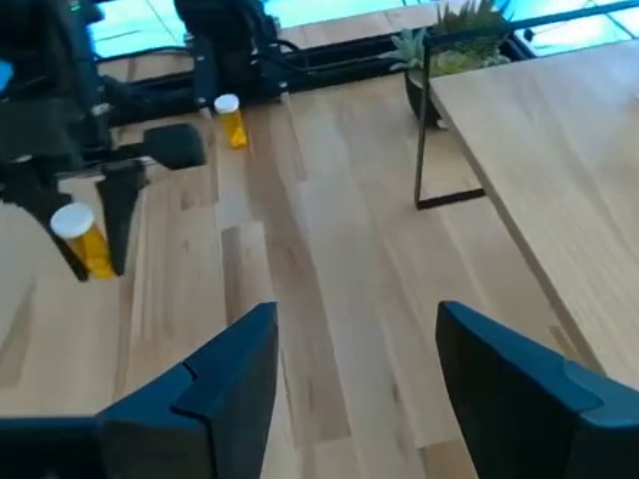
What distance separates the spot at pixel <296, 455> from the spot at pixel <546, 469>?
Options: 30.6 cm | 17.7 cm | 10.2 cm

30.6 cm

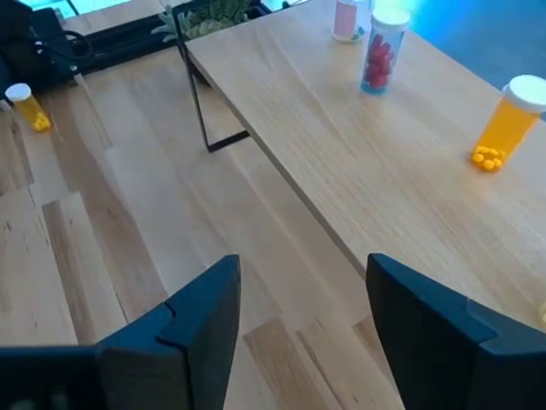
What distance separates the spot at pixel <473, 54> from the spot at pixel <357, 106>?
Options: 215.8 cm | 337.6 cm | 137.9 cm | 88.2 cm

215.8 cm

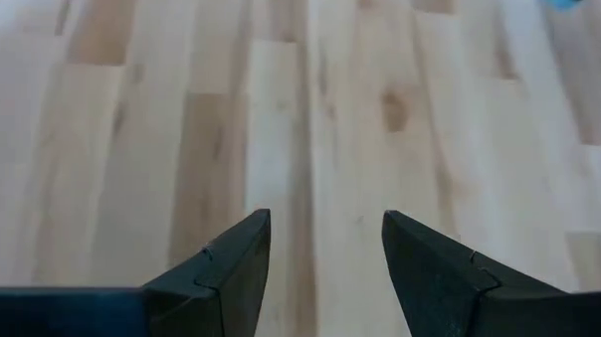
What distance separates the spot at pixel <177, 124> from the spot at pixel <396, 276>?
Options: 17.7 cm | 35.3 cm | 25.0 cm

17.7 cm

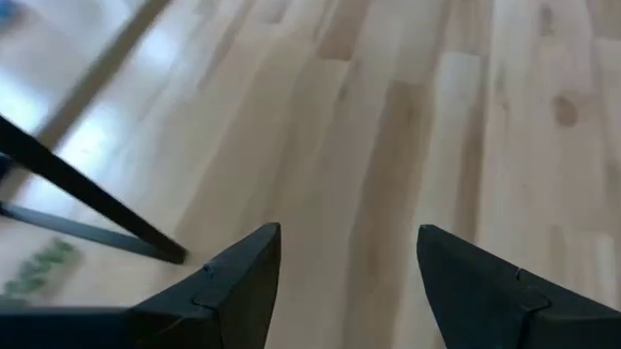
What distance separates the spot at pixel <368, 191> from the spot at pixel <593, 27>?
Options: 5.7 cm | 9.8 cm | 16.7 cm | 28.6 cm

28.6 cm

